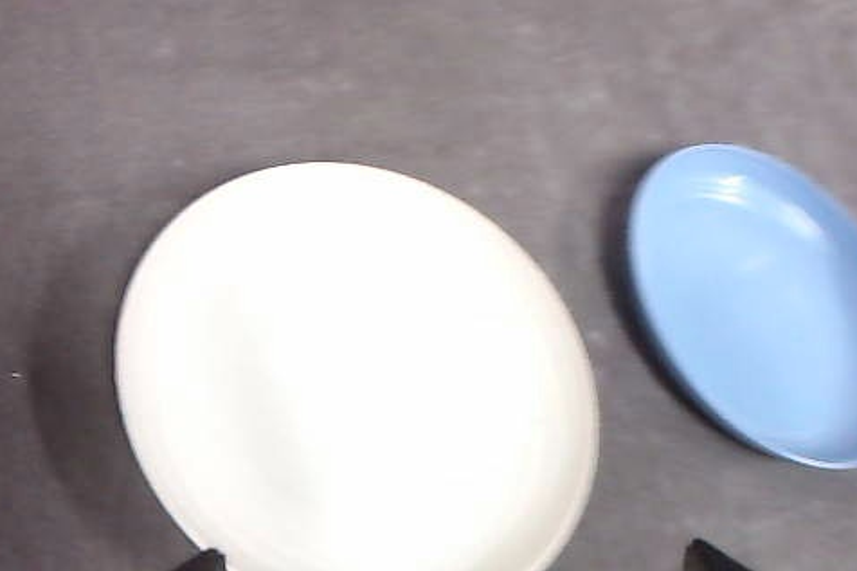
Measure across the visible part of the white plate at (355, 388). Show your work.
Actual span: about 20.3 cm
Opposite edges: (165, 227), (550, 562)
Apparent span = sqrt((550 - 165)^2 + (562 - 227)^2) = 510 px
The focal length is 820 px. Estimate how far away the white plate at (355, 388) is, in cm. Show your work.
Depth = focal length * actual span / apparent span = 820 * 20.3 / 510 = 32.6 cm
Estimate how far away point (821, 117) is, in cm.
59.7
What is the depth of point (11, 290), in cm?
31.1
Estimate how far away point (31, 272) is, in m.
0.317
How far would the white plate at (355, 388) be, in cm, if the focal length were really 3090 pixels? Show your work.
Depth = focal length * actual span / apparent span = 3090 * 20.3 / 510 = 123.0 cm
